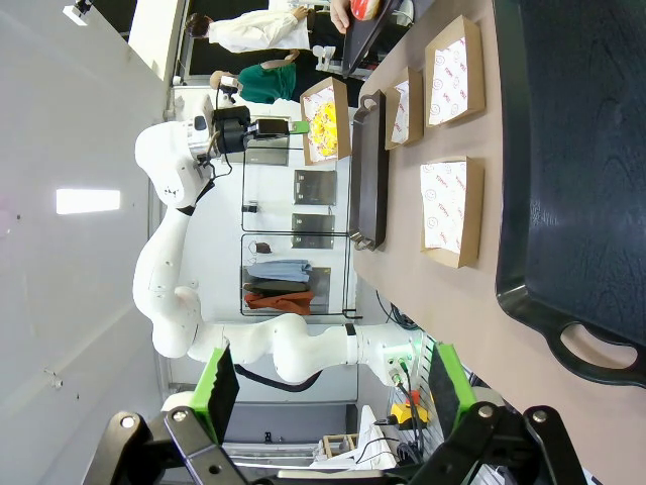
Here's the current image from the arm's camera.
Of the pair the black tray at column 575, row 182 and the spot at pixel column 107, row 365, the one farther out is the spot at pixel column 107, row 365.
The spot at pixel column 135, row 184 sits 3.30 metres from the camera.
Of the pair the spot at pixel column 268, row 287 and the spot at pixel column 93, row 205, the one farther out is the spot at pixel column 268, row 287.
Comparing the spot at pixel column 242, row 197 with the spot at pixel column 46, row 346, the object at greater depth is the spot at pixel column 242, row 197.
